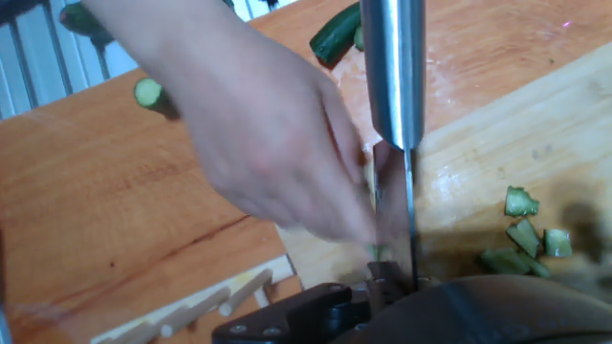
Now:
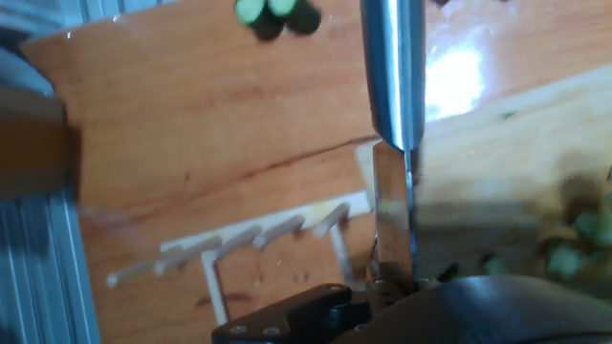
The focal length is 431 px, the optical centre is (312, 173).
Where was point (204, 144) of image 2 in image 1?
[125, 228]
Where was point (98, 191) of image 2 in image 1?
[24, 290]
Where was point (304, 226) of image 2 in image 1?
[230, 299]
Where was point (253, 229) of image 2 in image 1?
[182, 309]
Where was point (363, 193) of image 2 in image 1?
[285, 257]
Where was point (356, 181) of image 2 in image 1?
[277, 245]
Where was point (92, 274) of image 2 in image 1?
out of view
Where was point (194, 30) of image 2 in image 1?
[104, 116]
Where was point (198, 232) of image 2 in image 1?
[129, 319]
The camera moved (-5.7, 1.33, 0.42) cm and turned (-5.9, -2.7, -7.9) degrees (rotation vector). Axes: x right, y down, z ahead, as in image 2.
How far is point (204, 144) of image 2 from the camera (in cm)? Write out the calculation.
Same point in image 1: (125, 228)
Lens distortion: small
Without the rotation = (125, 228) rotated by (5.9, 2.7, 7.9) degrees = (147, 159)
Parallax in x = 147 − 204 = -57 px
Pixels from centre = 147 − 312 = -165 px
Depth = (focal length × move right − pixels from centre × move ahead) / parallax = (431 × (-5.7) − (-165) × 0.42) / (-57) = (-2456.7 − (-69.3)) / (-57) = -2387.4 / (-57) = 41.9 cm
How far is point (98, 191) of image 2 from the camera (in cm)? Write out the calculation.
Same point in image 1: (24, 290)
Lens distortion: small
Without the rotation = (24, 290) rotated by (5.9, 2.7, 7.9) degrees = (47, 204)
Parallax in x = 47 − 98 = -51 px
Pixels from centre = 47 − 312 = -265 px
Depth = (focal length × move right − pixels from centre × move ahead) / parallax = (431 × (-5.7) − (-265) × 0.42) / (-51) = (-2456.7 − (-111.3)) / (-51) = -2345.4 / (-51) = 46.0 cm
